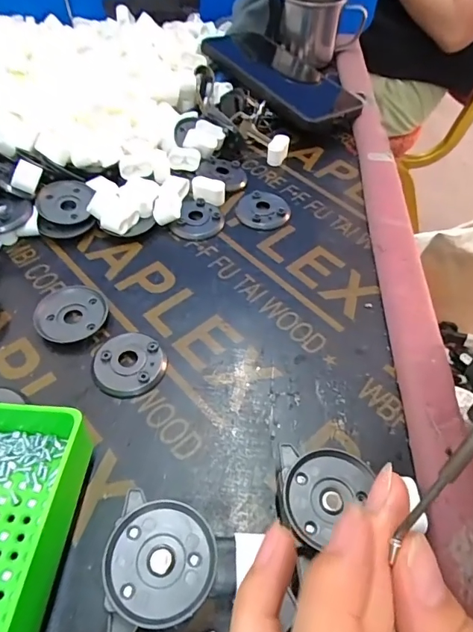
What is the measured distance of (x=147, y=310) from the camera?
28.1cm

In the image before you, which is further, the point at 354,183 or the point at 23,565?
the point at 354,183

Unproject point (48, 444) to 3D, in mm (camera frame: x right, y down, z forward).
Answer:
(-90, 61, 211)

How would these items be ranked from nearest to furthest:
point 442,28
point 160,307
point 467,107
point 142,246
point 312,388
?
point 312,388 → point 160,307 → point 142,246 → point 442,28 → point 467,107

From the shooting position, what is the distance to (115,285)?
0.962 feet

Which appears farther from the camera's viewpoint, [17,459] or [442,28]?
[442,28]

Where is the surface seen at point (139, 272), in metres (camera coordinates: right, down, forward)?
(-0.066, -0.030, 0.299)

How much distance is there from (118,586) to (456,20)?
0.95 meters

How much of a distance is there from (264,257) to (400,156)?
849mm

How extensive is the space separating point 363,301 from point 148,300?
0.14 meters

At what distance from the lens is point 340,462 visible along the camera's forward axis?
0.654 feet

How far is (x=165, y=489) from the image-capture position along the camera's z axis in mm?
213

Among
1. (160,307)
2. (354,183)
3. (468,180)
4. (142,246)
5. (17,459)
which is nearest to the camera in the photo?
(17,459)

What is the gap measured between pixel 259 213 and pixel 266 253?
0.125 feet

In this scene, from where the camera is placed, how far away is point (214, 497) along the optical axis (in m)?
0.21

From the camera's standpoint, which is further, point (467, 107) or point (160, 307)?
point (467, 107)

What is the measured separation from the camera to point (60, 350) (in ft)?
0.86

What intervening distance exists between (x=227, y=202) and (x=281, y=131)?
4.68 inches

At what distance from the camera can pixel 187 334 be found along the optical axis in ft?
0.89

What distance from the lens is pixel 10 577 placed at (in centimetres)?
18.0

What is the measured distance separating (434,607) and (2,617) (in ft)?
0.52

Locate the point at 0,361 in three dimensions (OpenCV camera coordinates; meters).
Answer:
(-0.137, 0.027, 0.255)

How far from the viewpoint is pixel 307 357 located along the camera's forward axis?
26.3 cm
